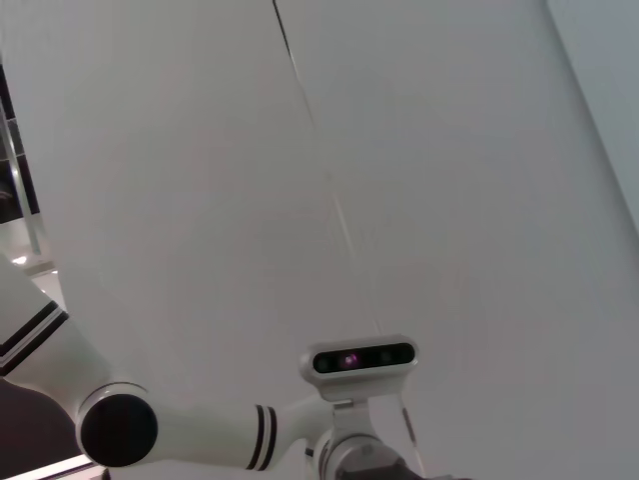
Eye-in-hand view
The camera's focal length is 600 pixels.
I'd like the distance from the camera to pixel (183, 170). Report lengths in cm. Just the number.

88

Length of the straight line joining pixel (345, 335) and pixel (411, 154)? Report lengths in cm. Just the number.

29

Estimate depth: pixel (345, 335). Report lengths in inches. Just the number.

34

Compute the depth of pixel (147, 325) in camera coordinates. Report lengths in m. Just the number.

0.85

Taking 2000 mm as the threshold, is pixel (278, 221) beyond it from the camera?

No

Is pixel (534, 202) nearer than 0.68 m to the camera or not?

No

